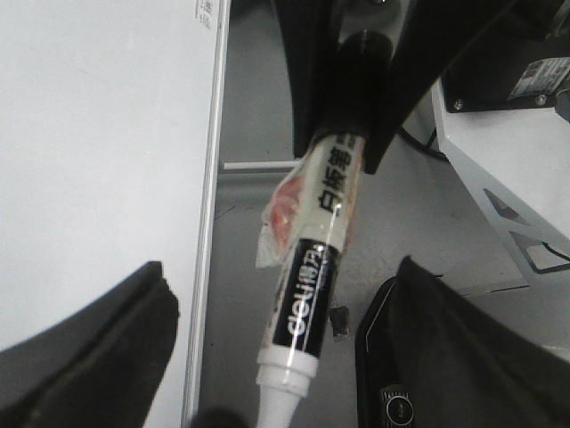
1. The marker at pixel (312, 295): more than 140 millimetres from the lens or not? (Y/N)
N
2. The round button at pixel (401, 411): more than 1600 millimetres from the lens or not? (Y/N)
N
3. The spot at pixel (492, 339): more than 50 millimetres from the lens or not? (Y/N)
Y
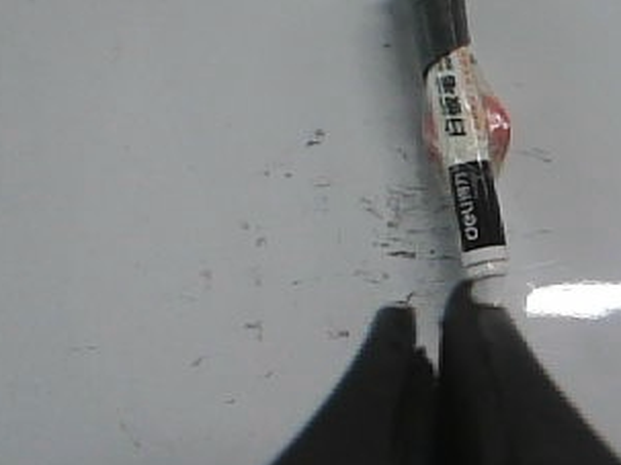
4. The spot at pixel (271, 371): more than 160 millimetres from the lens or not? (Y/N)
Y
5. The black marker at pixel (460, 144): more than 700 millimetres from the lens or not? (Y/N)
N
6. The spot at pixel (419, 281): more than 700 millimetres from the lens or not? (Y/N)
N
